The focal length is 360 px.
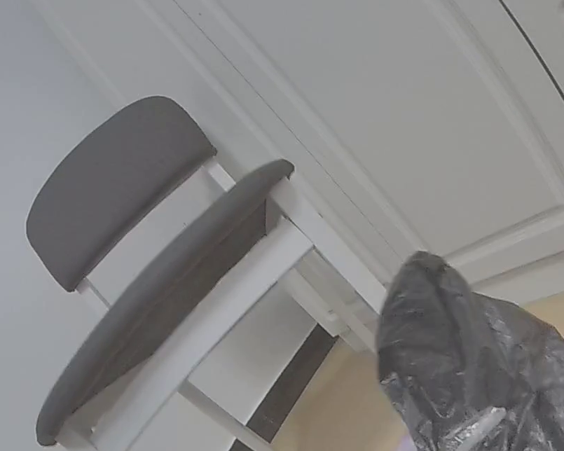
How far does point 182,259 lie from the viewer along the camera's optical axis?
1.155 feet

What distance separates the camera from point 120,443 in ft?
1.119

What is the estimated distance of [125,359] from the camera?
1.160 ft

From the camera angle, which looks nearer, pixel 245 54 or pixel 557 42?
pixel 557 42

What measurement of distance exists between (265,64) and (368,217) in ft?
1.073

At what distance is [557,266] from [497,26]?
1.237 feet

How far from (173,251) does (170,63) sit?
0.585 meters

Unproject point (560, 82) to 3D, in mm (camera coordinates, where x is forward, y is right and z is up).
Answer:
(362, 313, 202)

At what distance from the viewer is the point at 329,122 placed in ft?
2.074

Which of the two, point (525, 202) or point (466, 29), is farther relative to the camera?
point (525, 202)

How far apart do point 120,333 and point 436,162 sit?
1.551ft

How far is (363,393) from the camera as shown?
777mm

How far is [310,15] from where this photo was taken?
1.813 feet

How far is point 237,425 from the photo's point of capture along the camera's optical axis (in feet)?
2.321

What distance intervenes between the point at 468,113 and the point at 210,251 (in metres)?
0.376

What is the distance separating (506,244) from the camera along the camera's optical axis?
1.698 feet

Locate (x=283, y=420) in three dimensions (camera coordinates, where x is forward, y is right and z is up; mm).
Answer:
(1029, -28, -575)

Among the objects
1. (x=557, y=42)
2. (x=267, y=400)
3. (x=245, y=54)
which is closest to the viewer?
(x=557, y=42)

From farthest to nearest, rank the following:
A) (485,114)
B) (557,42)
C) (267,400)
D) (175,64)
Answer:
(267,400)
(175,64)
(485,114)
(557,42)

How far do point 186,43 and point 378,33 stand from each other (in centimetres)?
40.7

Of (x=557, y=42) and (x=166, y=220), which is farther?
(x=166, y=220)

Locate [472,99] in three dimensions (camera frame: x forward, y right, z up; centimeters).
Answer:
(45.4, 23.9, 18.5)

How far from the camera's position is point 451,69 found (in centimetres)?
45.5
